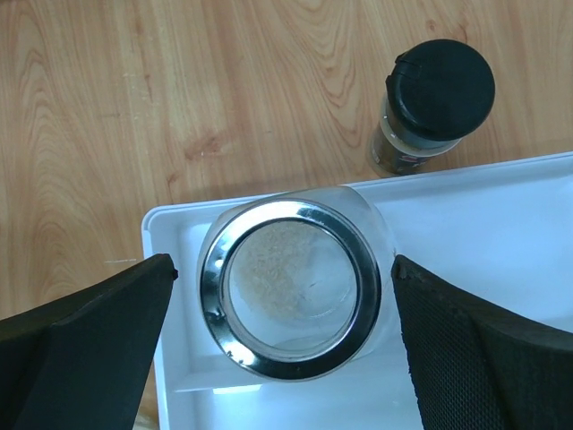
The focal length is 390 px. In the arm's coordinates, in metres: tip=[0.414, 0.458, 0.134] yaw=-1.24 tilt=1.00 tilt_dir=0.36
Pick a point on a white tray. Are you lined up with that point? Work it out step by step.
White tray: at (544, 233)
Spot straight below the gripper: (278, 263)
Error right in the image ≈ 0.157 m
Error up in the image ≈ 0.020 m
Image right, in the arm's axes = (cos(yaw), sin(yaw)) = (cos(-1.24), sin(-1.24)) = (0.325, -0.946)
Image up, in the arm's axes = (-sin(yaw), cos(yaw)) = (0.946, 0.325)
Move = error right · image right + error up · image up = 0.157 · (0.325, -0.946) + 0.020 · (0.946, 0.325) = (0.070, -0.142) m
Target = tip + move = (0.414, 0.458) + (0.070, -0.142) = (0.484, 0.316) m
Length of the move = √(0.070² + (-0.142)²) = 0.158 m
Lined up (within 0.02 m)? 0.158 ≥ 0.02, so no
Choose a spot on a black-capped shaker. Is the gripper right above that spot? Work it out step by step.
Black-capped shaker: at (431, 107)
Spot straight below the gripper: (278, 263)
Error right in the image ≈ 0.060 m
Error up in the image ≈ 0.060 m
Image right, in the arm's axes = (cos(yaw), sin(yaw)) = (cos(-1.24), sin(-1.24)) = (0.325, -0.946)
Image up, in the arm's axes = (-sin(yaw), cos(yaw)) = (0.946, 0.325)
Move = error right · image right + error up · image up = 0.060 · (0.325, -0.946) + 0.060 · (0.946, 0.325) = (0.076, -0.037) m
Target = tip + move = (0.414, 0.458) + (0.076, -0.037) = (0.490, 0.421) m
Length of the move = √(0.076² + (-0.037)²) = 0.085 m
Lined up (within 0.02 m)? 0.085 ≥ 0.02, so no
